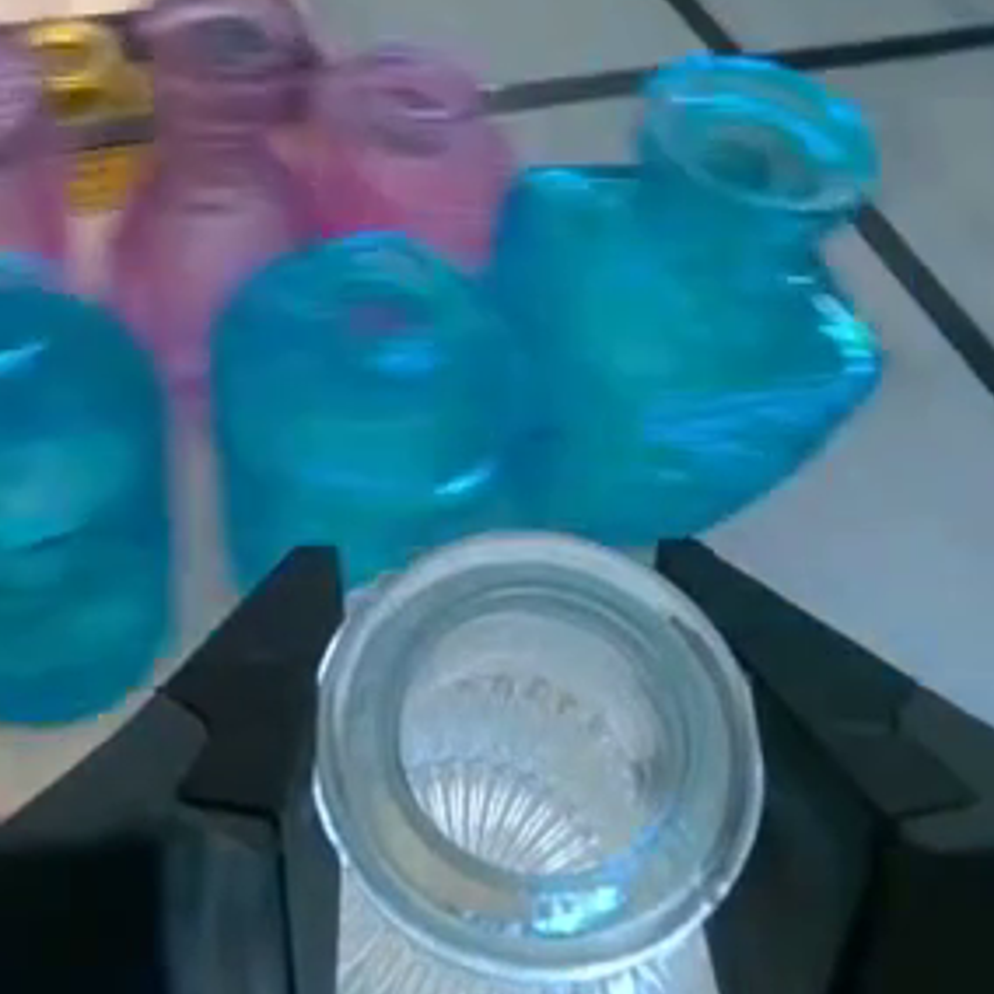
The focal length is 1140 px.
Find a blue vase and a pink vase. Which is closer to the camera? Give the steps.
Blue vase: pixel (694, 334), depth ~ 21.5 cm
Pink vase: pixel (218, 204), depth ~ 25.9 cm
Compare the depths: 21.5 < 25.9
Answer: blue vase
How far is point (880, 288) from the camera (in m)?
1.747
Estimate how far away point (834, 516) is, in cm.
148.1
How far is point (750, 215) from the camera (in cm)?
20.2
